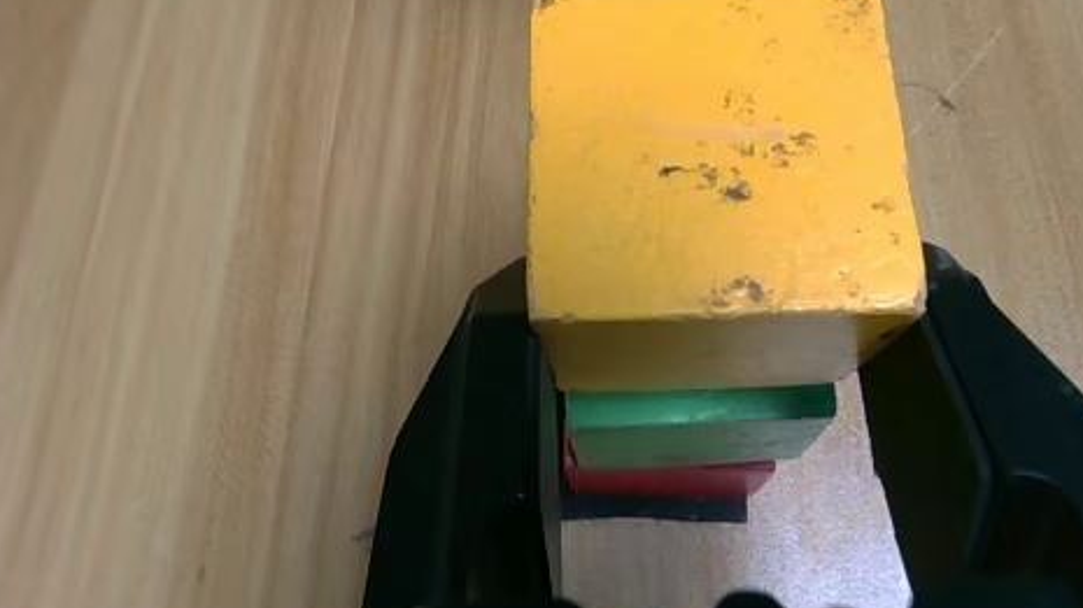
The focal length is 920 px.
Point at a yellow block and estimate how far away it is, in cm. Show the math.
Location: (725, 234)
Opposite edges: (529, 183), (904, 175)
Size in the image = √((904 - 529)² + (183 - 175)²) = 375 px
Physical size ≈ 3.9 cm
Depth = focal length × physical size / size in the image = 920 × 3.9 / 375 = 9.6 cm
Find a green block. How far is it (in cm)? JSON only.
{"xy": [709, 425], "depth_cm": 12.1}
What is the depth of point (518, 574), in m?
0.085
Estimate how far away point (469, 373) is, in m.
0.098
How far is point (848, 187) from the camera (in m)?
0.096
